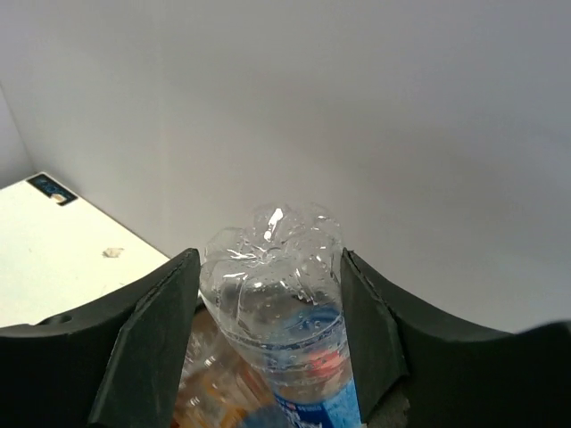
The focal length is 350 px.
Q: Measured from the camera, is pixel column 165, row 323 farther than pixel column 128, row 349?
[A] No
[B] Yes
A: [B] Yes
Q: What is the depth value of pixel column 451, row 117?
[A] 25.8cm
[B] 38.8cm
A: [A] 25.8cm
Q: How far from the camera would you say pixel column 368, row 319 is?
[A] 5.2cm
[B] 2.7cm
[C] 1.4cm
[D] 10.1cm
A: [D] 10.1cm
Q: I'd like the distance from the camera to pixel column 514, row 307.
[A] 17.8cm
[B] 30.5cm
[C] 52.3cm
A: [B] 30.5cm
